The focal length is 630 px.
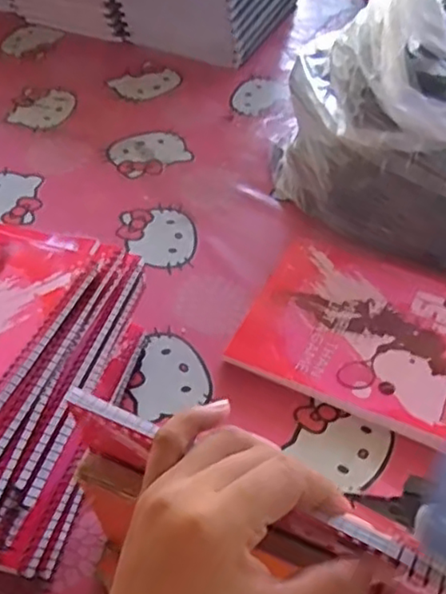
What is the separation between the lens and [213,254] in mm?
591

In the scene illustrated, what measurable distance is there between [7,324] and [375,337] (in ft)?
0.887

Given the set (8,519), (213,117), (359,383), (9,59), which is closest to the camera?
(8,519)

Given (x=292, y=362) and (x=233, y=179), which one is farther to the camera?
(x=233, y=179)

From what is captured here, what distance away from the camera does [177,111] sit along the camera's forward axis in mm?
745

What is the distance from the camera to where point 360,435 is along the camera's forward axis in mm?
452

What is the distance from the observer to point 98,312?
1.465 ft

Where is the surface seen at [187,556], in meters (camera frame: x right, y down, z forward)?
(-0.013, 0.091, 0.216)

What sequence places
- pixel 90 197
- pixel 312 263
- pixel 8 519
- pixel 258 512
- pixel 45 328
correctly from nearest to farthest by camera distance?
pixel 258 512 < pixel 8 519 < pixel 45 328 < pixel 312 263 < pixel 90 197

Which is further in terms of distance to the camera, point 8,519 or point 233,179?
point 233,179

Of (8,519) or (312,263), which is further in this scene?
(312,263)

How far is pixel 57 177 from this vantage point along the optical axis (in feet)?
2.194

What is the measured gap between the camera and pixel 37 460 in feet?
1.258

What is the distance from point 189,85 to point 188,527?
650 millimetres

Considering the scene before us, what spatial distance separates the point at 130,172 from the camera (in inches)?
26.48

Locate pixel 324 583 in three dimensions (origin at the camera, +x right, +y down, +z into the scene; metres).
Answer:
(0.040, 0.113, 0.238)

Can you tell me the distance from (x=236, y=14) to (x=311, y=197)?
0.955ft

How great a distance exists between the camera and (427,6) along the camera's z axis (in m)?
0.478

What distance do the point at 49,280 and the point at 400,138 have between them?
0.969 feet

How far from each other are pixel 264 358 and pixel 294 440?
68mm

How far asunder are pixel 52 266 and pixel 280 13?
23.34 inches

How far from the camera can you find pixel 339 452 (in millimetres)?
442

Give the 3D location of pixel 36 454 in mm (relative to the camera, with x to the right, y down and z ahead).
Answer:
(-114, 97, 383)
